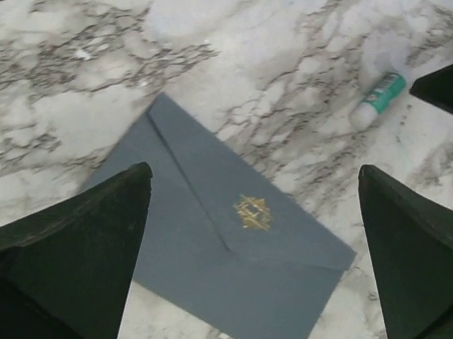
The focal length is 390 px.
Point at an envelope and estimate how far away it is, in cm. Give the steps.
Location: (231, 249)
Edge pixels: (167, 299), (266, 179)
Size in the image = sqrt((266 - 167)^2 + (299 - 179)^2) = 156 px
Actual size: about 11.1 cm
Distance from the camera = focal length * actual size / size in the image = 390 * 11.1 / 156 = 27.8 cm
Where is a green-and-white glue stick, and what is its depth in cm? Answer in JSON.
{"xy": [386, 90], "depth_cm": 35.5}
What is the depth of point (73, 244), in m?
0.09
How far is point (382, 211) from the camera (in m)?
0.12
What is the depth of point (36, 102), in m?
0.23
